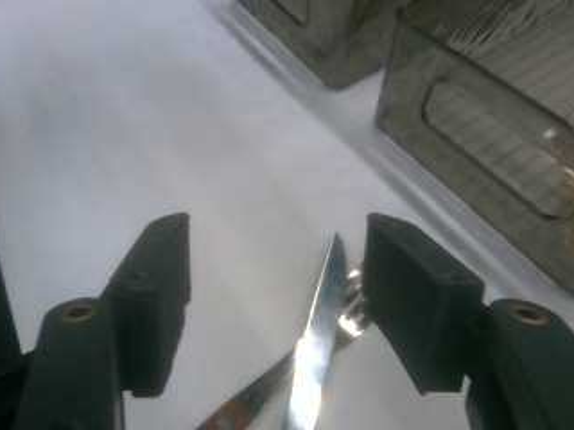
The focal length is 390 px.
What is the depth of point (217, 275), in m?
0.21
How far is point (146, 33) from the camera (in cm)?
32.8
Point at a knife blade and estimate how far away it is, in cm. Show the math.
Pixel: (314, 346)
Edges: (306, 330), (334, 336)
Apparent size = √((334 - 306)² + (336 - 330)²) = 29 px
Actual size ≈ 1.4 cm
Depth = focal length × actual size / apparent size = 390 × 1.4 / 29 = 18.8 cm
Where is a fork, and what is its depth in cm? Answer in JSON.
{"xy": [241, 404], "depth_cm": 17.1}
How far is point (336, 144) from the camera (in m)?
0.25
